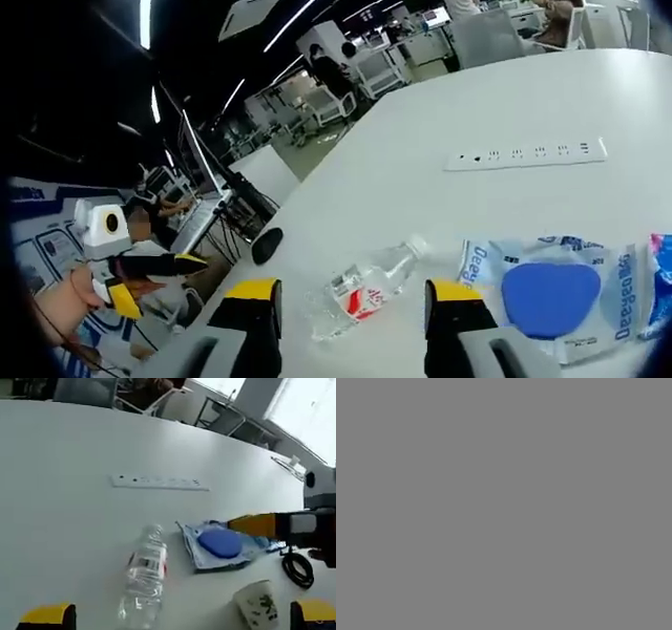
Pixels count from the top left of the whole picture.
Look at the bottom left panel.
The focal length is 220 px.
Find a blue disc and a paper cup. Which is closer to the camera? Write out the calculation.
Blue disc: pixel (220, 541), depth ≈ 46.1 cm
Paper cup: pixel (258, 608), depth ≈ 30.5 cm
Depths: 30.5 < 46.1
Answer: paper cup
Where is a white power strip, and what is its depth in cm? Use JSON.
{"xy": [159, 482], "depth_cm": 57.3}
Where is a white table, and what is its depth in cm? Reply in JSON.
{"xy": [52, 490], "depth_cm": 38.6}
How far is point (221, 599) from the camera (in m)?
0.356
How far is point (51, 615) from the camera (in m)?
0.080
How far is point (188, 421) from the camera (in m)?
3.733
